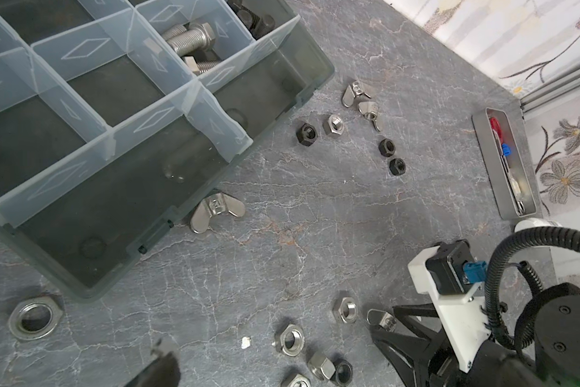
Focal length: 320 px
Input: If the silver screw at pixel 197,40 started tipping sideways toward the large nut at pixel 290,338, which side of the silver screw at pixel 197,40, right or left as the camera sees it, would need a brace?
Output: right
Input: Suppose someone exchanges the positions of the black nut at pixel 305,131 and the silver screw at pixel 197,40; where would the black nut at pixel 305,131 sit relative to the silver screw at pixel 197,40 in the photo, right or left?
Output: left
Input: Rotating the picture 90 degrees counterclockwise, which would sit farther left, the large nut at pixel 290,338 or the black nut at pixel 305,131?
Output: the black nut
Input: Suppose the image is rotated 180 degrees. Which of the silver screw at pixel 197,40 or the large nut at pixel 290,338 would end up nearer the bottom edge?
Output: the silver screw
